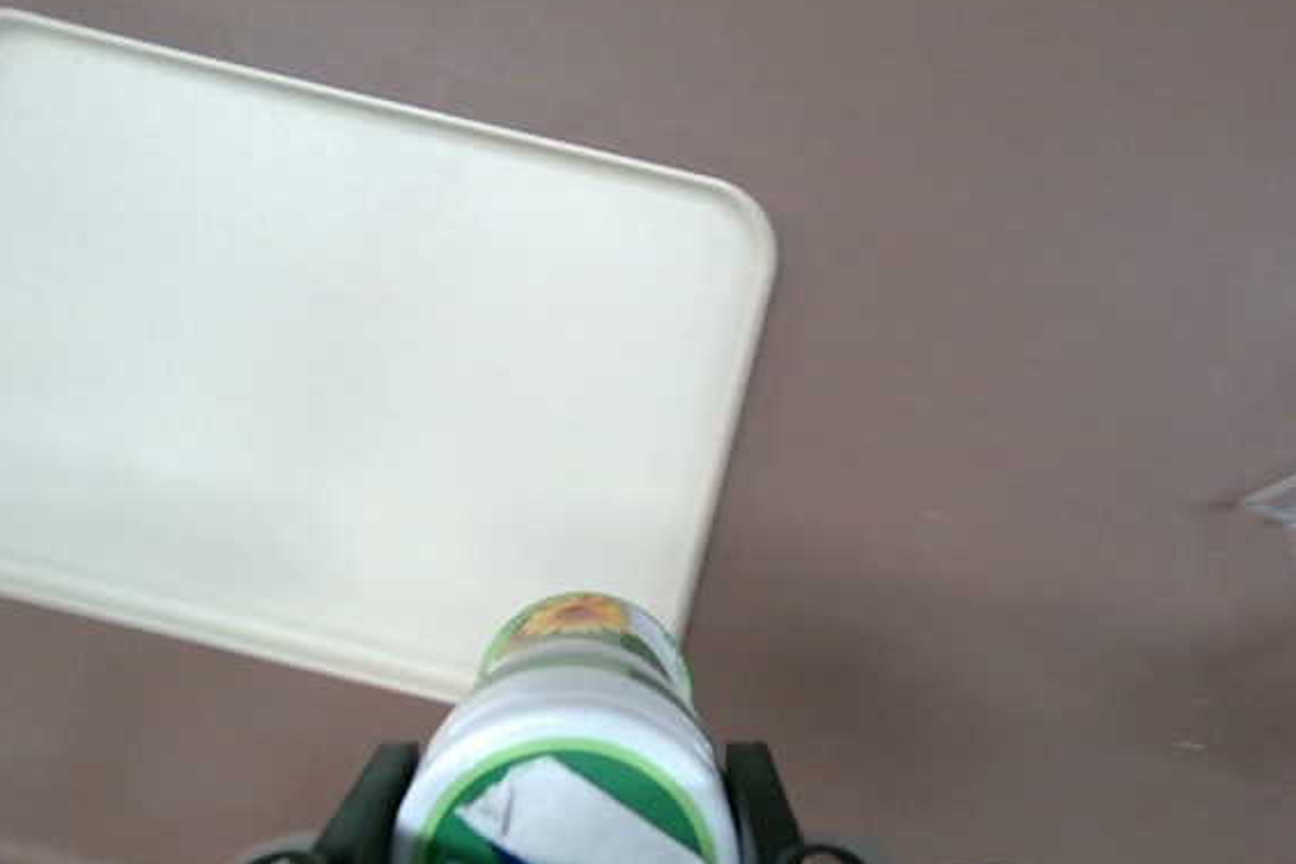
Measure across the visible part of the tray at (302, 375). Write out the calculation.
Physical span ≈ 27.2 cm
Opposite edges: (239, 652), (372, 100)
Span in pixels = √((372 - 239)² + (652 - 100)²) = 568 px
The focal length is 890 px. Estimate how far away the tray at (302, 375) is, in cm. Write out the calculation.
Depth = focal length × physical span / span in pixels = 890 × 27.2 / 568 = 42.6 cm
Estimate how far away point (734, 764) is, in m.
0.14
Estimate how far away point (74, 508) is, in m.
0.43
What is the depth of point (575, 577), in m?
0.43
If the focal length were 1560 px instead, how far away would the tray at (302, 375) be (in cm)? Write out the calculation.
Depth = focal length × physical span / span in pixels = 1560 × 27.2 / 568 = 74.7 cm
